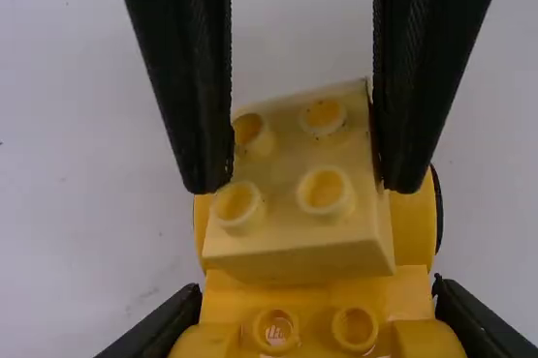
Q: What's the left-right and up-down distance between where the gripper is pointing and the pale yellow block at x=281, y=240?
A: Left 0.7 cm, then up 3.1 cm
